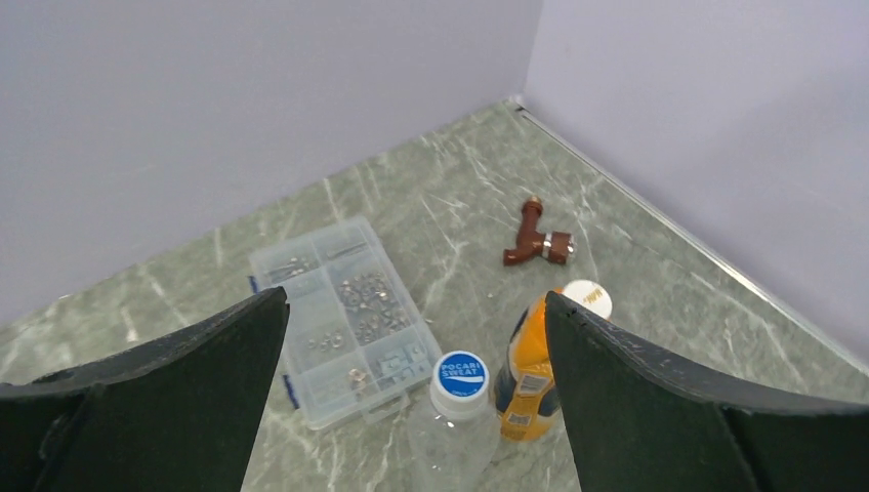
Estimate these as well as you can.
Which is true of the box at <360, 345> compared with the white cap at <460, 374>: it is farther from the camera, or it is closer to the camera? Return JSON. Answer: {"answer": "farther"}
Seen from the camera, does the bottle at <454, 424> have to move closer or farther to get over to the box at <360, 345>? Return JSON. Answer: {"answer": "farther"}
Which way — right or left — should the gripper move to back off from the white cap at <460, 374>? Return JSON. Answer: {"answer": "left"}
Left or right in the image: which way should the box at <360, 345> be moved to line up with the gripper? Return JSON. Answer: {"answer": "right"}
